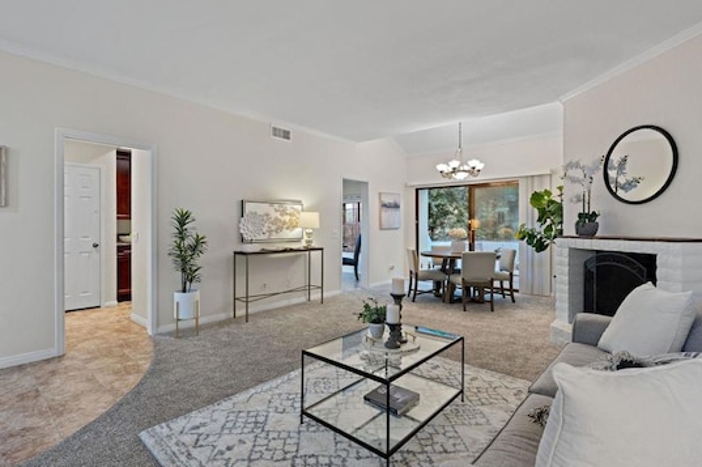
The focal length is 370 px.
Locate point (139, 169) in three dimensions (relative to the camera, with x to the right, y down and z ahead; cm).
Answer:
(-259, -78, 428)

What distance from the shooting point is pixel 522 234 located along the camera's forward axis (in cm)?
547

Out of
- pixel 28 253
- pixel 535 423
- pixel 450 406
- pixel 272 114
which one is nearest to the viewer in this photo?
pixel 535 423

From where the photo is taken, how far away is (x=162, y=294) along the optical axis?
13.2 ft

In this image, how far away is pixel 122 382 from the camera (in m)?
2.76

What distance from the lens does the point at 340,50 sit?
319 cm

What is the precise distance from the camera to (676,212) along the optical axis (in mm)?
3268

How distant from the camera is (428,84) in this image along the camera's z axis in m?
3.99

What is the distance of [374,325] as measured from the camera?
2.44m

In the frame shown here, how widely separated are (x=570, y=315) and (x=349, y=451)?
9.92 ft

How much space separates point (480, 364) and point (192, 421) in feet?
7.80

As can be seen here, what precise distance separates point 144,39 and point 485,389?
387cm

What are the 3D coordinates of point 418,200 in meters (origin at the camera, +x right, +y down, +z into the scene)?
(1.49, -0.73, 8.31)

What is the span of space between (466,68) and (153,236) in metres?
3.70

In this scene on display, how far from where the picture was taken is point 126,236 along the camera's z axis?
556 centimetres

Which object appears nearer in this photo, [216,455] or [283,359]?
[216,455]

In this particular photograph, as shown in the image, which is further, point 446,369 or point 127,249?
point 127,249

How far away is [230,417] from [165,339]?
6.36 ft

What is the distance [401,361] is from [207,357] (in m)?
2.01

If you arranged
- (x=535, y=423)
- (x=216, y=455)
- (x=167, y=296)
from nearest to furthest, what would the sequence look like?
(x=535, y=423), (x=216, y=455), (x=167, y=296)

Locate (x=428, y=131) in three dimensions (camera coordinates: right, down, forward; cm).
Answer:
(149, -200, 728)

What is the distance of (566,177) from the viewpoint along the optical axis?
4.24 m
